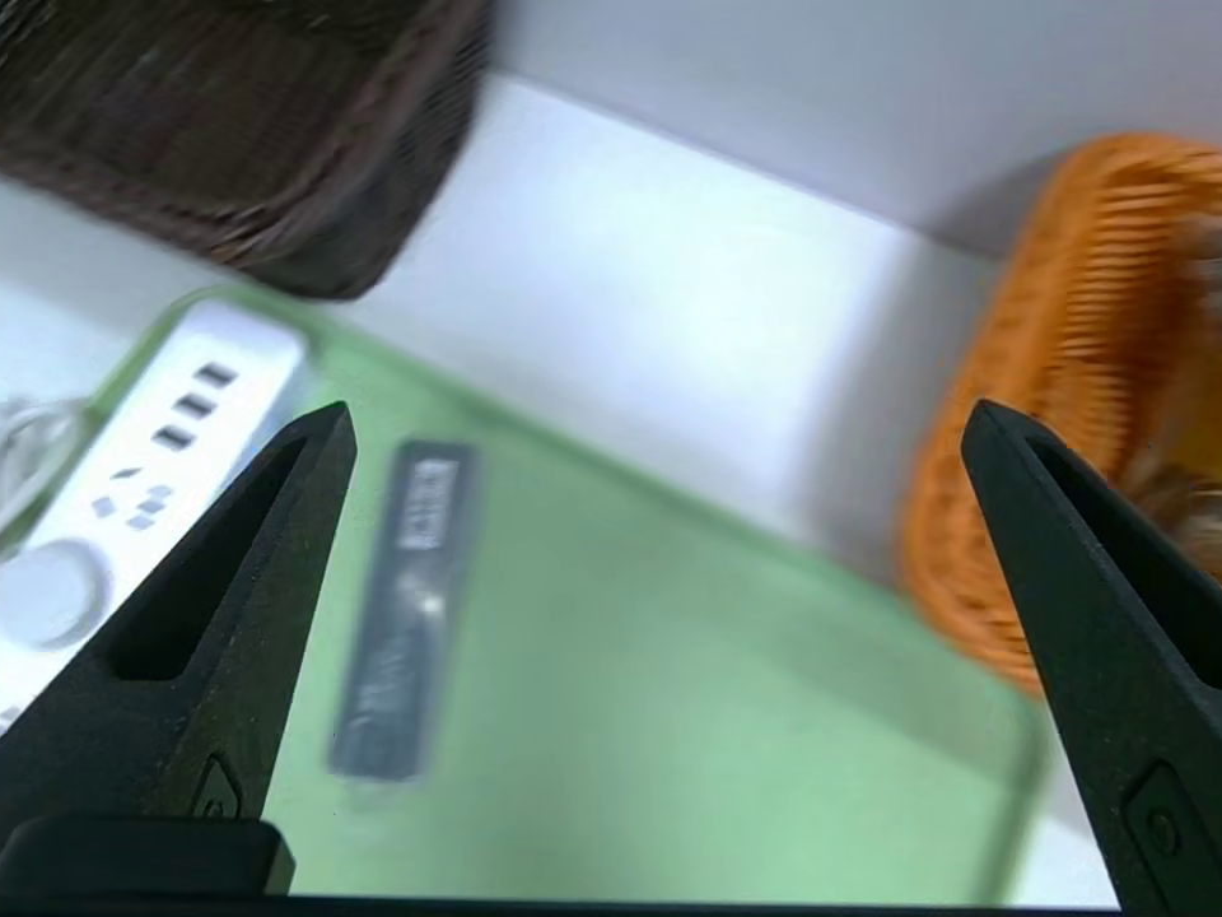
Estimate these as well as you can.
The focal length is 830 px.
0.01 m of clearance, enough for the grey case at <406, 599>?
no
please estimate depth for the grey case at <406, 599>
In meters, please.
0.305 m
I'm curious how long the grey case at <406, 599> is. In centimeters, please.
12.9 cm
